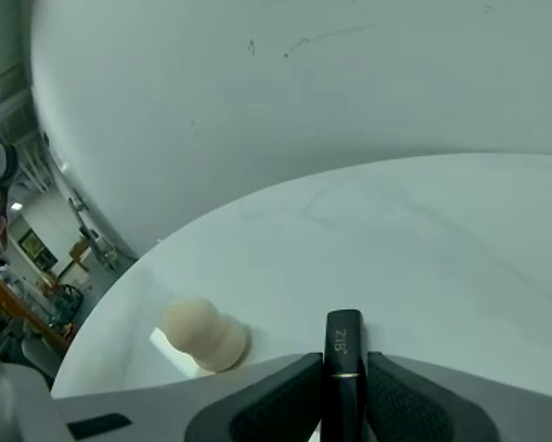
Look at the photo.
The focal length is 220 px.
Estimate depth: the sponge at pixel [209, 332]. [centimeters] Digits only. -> 12.8
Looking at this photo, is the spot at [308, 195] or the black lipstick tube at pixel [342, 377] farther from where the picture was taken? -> spot at [308, 195]
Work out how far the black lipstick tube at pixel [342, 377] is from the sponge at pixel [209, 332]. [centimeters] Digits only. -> 8.1
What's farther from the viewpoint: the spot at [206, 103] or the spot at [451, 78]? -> spot at [206, 103]
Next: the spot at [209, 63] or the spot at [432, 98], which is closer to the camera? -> spot at [432, 98]
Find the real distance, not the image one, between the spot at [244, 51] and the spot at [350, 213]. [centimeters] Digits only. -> 32.1
